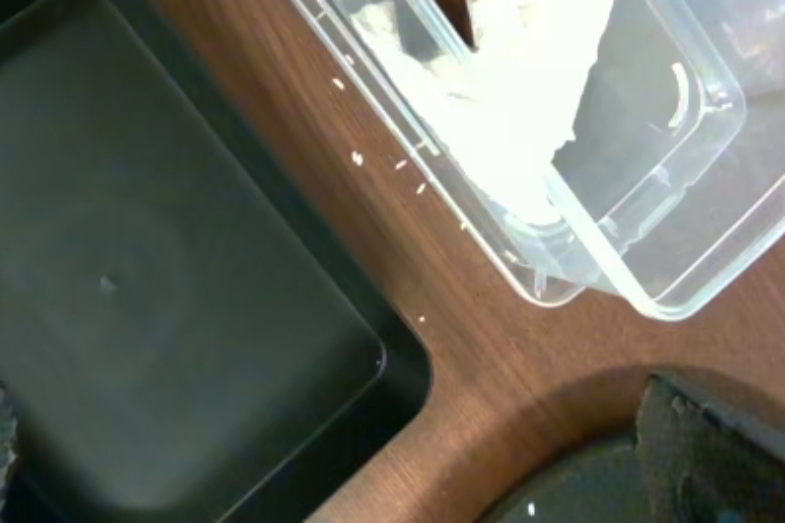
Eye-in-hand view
Left or right: which way must the jaws travel to line up with the shallow black tray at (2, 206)?
Answer: left
Compute the distance along the gripper's forward axis from the finger tips to the shallow black tray. Measure in inches. Round it.
Answer: 8 inches
